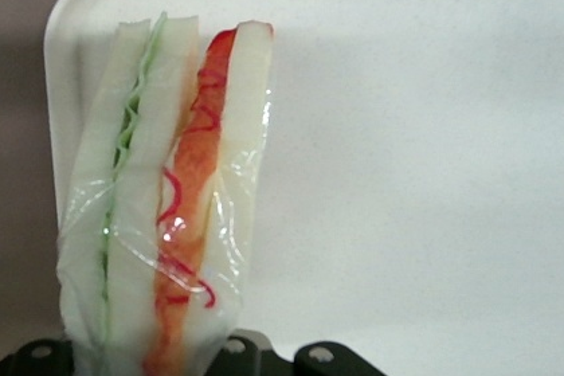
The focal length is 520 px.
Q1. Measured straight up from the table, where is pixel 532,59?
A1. 0.0in

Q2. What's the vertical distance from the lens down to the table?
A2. 8.9in

